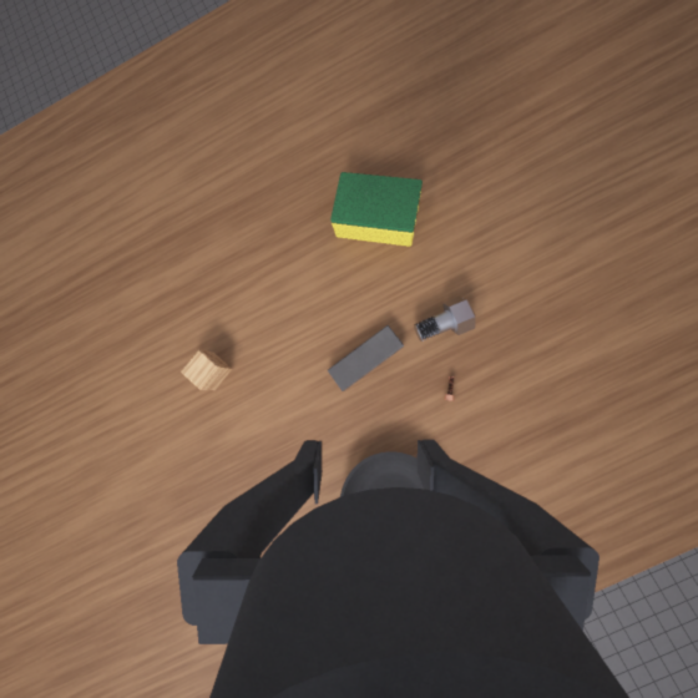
What's the distance to pixel (638, 440) from the camera position?
299mm

What's the distance to the block at pixel (365, 358) from the camera position?
327mm

What's the distance to pixel (527, 162) from the camera position?
348mm

